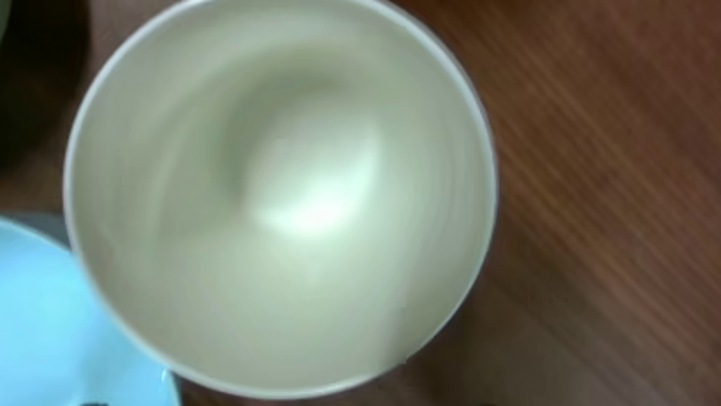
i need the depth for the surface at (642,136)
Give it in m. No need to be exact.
0.19
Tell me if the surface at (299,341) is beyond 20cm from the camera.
nope
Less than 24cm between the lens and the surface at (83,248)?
yep
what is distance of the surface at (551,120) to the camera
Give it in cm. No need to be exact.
19
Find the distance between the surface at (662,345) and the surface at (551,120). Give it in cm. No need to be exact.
9
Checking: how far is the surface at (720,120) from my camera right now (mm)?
189
